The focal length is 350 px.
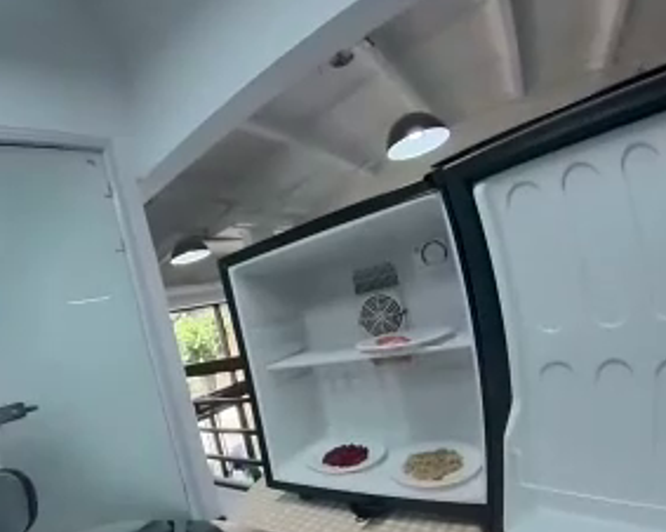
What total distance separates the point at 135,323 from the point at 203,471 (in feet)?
3.00

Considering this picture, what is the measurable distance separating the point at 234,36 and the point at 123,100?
0.98 metres

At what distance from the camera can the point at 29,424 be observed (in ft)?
3.22

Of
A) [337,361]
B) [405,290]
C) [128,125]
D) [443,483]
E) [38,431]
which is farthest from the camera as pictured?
[128,125]

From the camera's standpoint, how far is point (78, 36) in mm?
1892

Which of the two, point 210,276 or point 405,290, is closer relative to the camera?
point 405,290

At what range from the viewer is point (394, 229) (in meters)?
0.62

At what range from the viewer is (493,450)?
0.41 m

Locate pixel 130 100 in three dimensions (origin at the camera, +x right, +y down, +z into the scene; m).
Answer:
(-1.173, -1.135, 1.998)

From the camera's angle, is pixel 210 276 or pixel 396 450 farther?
pixel 210 276

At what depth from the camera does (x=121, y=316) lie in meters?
1.56

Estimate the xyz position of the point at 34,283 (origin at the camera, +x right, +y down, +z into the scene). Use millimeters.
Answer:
(-1301, 16, 1213)

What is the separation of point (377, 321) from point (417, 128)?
2.42 meters

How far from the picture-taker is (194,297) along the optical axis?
425.4 cm

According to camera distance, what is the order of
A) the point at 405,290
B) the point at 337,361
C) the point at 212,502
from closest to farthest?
the point at 337,361 < the point at 405,290 < the point at 212,502

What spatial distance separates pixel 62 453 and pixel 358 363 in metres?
1.35

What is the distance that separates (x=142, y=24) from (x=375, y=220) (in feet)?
7.68

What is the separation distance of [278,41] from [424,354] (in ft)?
4.61

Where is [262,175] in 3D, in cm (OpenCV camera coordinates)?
(-88.3, -122.9, 483.3)

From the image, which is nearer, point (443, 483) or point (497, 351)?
point (497, 351)

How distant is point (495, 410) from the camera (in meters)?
0.41

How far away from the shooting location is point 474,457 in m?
0.55

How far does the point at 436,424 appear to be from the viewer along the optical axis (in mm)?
680
